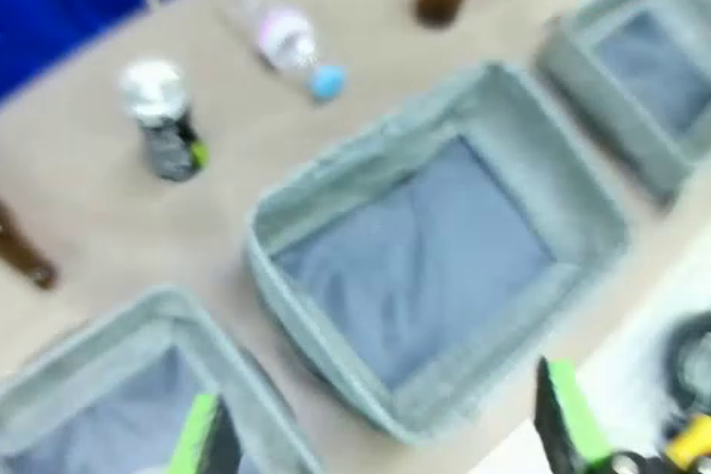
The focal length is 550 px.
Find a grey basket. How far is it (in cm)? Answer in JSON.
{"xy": [414, 258], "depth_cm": 51.0}
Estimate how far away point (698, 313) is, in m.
0.681
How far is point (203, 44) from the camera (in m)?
0.556
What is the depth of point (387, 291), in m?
0.497
